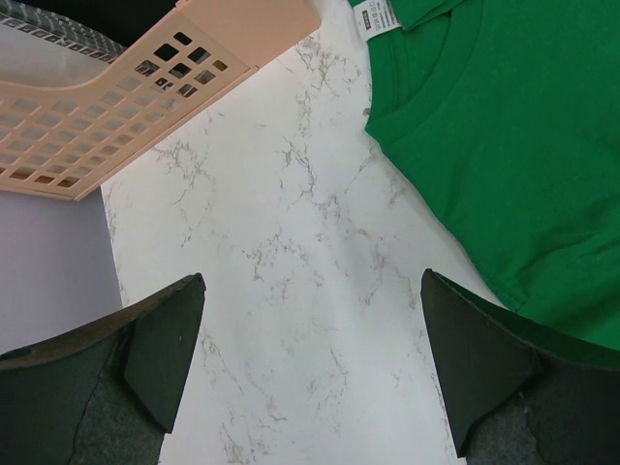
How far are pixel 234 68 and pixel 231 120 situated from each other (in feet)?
0.14

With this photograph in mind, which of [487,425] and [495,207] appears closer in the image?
[487,425]

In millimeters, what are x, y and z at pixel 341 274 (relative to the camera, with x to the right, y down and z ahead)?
(19, 30, 280)

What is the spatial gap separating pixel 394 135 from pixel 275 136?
0.10 metres

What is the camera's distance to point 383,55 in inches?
10.64

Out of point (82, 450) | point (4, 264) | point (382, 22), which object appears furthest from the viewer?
point (4, 264)

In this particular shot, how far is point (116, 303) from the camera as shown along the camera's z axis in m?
0.43

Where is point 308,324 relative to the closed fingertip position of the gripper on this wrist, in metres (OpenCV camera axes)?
(-0.003, 0.049, 0.139)

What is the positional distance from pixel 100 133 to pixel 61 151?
41 mm

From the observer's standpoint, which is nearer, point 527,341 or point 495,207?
point 527,341

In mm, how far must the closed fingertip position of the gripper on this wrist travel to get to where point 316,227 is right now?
144

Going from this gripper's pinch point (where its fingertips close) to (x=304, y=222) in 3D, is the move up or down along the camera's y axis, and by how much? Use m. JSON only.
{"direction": "up", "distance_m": 0.028}

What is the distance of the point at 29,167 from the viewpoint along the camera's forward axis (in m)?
0.34

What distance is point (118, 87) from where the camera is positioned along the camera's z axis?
29.0cm

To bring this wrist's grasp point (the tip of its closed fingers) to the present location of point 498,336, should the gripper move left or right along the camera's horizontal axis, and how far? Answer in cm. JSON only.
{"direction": "right", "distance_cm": 4.4}

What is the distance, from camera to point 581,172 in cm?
21.6

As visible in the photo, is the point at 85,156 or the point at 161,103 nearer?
the point at 161,103

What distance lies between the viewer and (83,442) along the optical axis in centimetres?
7.3

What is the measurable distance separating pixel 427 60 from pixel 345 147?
0.268ft

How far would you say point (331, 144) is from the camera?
11.43 inches

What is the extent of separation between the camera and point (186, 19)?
0.25 metres

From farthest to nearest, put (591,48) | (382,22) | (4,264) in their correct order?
(4,264)
(382,22)
(591,48)

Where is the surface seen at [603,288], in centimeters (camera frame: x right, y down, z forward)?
(15.9, 3.0, 20.7)

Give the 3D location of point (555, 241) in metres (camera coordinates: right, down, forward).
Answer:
(0.139, 0.004, 0.218)

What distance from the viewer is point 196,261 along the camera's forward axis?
339 millimetres

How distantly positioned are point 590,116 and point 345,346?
0.21m

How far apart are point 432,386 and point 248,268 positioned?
6.48 inches
